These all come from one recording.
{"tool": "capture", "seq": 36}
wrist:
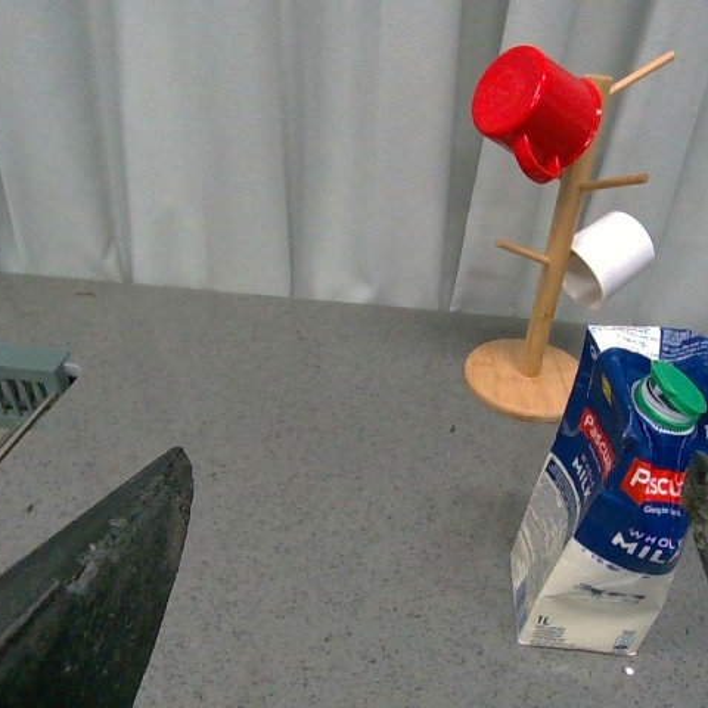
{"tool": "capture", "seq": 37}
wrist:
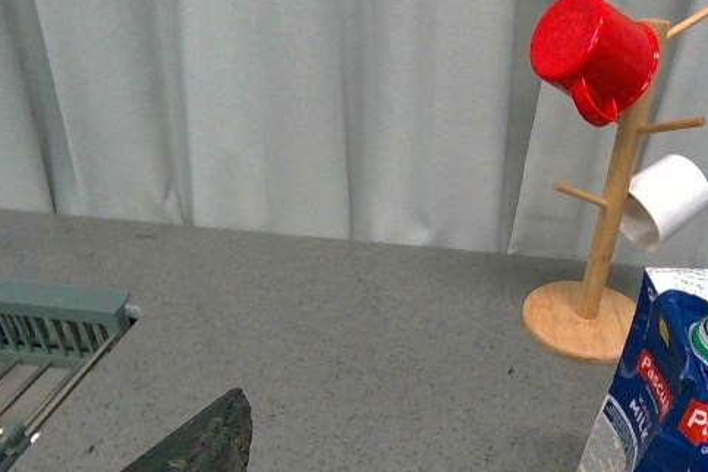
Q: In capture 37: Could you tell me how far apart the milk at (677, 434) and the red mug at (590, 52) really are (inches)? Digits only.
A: 10.5
